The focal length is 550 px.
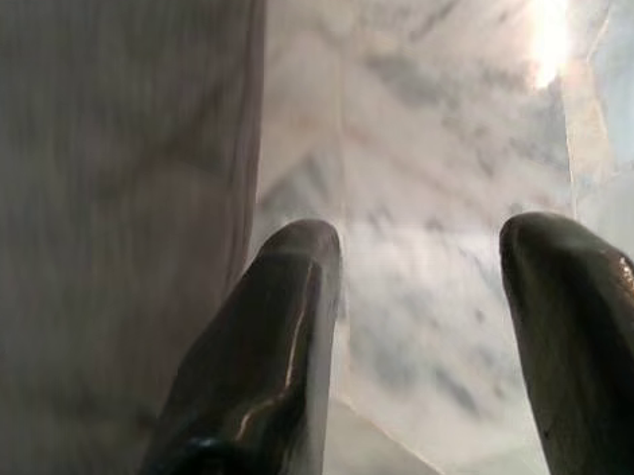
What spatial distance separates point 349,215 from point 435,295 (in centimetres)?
14.5

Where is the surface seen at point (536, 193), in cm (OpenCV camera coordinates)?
(28.6, -5.8, 68.6)

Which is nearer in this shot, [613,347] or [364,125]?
[613,347]

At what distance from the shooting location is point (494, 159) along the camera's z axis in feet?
2.264

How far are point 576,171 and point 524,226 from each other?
0.683 metres

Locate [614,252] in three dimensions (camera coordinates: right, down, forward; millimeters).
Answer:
(41, 2, 71)

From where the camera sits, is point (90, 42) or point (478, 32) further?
point (478, 32)

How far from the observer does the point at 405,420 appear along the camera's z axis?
632 mm

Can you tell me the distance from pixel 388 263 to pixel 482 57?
1.011ft

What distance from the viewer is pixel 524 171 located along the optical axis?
2.265ft

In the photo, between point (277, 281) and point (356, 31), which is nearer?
point (277, 281)

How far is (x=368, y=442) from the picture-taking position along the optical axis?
0.628 m

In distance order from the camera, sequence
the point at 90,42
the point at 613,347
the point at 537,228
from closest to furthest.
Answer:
the point at 613,347
the point at 537,228
the point at 90,42

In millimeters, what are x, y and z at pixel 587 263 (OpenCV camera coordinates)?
(35, 3, 67)

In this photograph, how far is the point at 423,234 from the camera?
0.668m

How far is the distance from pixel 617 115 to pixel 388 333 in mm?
437

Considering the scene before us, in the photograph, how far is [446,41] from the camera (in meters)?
0.717

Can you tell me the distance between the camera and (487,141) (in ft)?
2.276

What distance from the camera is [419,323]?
2.139ft

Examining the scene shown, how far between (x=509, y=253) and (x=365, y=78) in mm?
652

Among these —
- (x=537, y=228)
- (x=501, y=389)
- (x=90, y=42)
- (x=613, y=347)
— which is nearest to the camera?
(x=613, y=347)

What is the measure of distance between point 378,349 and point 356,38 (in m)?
0.400

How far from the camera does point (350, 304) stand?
658 mm
